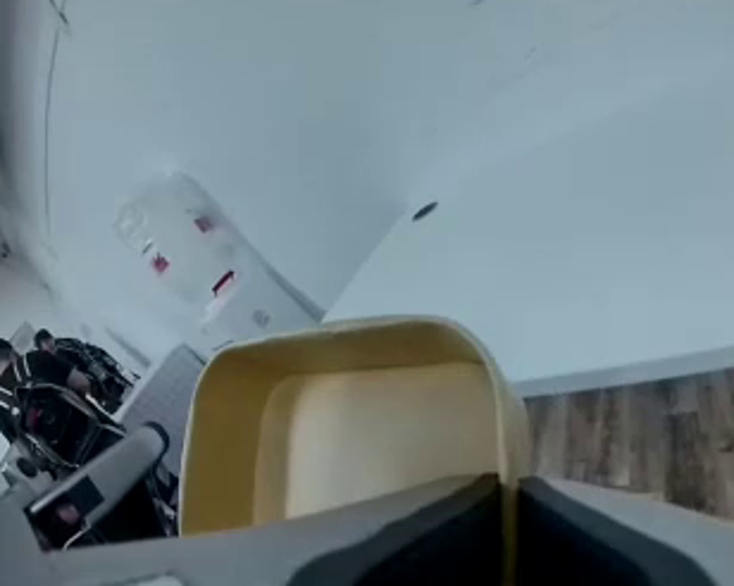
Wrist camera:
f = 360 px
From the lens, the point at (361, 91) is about 82.9 cm away.
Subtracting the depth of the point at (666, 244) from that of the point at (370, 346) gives -9.6 cm.
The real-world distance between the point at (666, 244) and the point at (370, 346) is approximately 28.9 cm.
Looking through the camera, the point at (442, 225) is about 67.9 cm away.
